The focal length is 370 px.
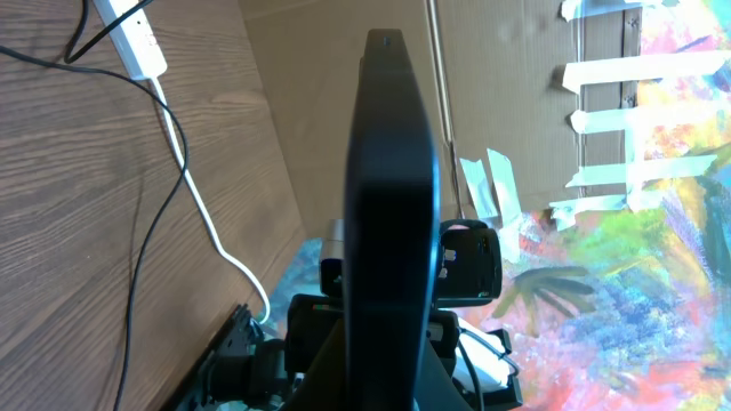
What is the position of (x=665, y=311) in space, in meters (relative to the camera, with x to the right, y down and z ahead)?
(0.841, 0.296, 1.033)

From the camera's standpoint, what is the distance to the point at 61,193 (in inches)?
15.80

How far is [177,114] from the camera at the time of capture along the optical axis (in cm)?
60.4

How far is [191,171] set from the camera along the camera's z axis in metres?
0.62

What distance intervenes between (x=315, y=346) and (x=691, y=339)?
51.37 inches

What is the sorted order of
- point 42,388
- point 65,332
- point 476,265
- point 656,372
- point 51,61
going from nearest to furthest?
1. point 476,265
2. point 42,388
3. point 65,332
4. point 51,61
5. point 656,372

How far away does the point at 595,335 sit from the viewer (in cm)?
109.4

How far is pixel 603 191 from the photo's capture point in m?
0.94

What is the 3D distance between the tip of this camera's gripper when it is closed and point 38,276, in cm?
42.6

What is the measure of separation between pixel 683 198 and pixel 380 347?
1.17 meters

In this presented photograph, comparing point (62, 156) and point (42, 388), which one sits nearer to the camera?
point (42, 388)

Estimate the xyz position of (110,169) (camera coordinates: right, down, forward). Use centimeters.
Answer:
(-32.3, -4.6, 46.4)

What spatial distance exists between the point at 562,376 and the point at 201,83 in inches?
50.70

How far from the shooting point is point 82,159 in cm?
43.1

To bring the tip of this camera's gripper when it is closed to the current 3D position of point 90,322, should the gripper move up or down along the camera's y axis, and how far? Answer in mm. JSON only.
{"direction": "down", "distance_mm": 97}

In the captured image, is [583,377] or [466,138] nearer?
[466,138]

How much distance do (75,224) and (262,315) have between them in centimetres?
43.4

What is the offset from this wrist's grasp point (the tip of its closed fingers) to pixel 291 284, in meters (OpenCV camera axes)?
(-0.187, 0.164, 0.839)

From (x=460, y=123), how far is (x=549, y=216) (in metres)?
0.35

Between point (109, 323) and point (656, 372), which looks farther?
point (656, 372)

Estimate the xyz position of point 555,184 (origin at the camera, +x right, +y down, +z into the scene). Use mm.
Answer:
(485, -56, 947)

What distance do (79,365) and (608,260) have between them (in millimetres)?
1146

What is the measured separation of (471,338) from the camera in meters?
0.44

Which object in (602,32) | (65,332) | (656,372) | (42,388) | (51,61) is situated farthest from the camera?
(656,372)

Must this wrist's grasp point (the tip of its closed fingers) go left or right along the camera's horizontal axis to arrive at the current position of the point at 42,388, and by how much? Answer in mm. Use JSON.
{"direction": "left", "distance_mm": 313}

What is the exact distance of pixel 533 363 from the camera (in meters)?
1.16

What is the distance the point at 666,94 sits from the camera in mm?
837
